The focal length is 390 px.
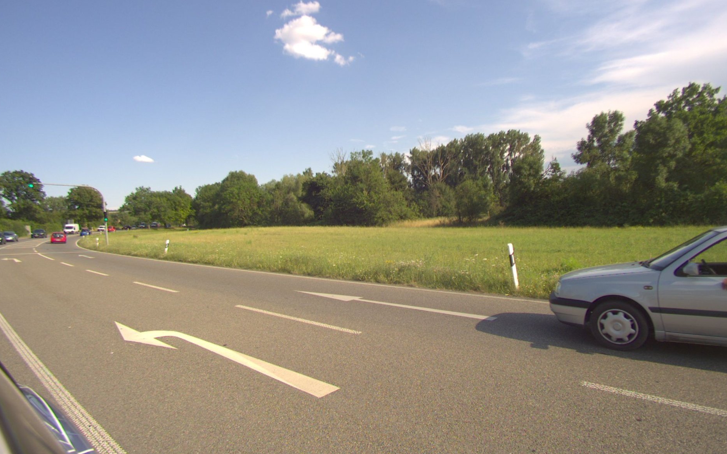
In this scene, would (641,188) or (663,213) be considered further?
(641,188)

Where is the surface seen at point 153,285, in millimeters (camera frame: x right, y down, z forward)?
(-6101, 1638, 11243)

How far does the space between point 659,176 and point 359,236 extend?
25.8m

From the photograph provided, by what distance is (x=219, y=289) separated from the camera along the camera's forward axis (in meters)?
9.91

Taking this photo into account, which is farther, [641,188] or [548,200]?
[548,200]

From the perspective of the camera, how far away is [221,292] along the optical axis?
9526 mm

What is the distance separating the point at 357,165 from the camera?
66.3 meters

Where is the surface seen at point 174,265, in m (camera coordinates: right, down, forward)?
(-8.83, 1.73, 18.07)

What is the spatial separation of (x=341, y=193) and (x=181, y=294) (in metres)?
61.5

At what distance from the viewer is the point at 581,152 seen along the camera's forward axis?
42.6m

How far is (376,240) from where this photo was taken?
26.3m

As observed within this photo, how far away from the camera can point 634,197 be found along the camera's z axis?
35.3 metres

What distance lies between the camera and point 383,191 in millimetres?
65776

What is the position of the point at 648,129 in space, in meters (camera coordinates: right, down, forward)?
(25.64, -8.58, 34.99)

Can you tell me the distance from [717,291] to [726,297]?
0.29 feet

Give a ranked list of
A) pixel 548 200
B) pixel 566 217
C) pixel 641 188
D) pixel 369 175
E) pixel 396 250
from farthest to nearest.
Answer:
pixel 369 175
pixel 548 200
pixel 566 217
pixel 641 188
pixel 396 250

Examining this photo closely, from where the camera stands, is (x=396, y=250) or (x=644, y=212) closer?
(x=396, y=250)

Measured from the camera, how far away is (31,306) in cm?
819

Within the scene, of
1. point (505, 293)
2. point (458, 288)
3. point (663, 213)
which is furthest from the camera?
point (663, 213)

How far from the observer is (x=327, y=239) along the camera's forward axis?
27.8m

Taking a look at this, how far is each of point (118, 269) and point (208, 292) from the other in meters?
9.30

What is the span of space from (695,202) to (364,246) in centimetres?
2835

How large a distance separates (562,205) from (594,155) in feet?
18.4
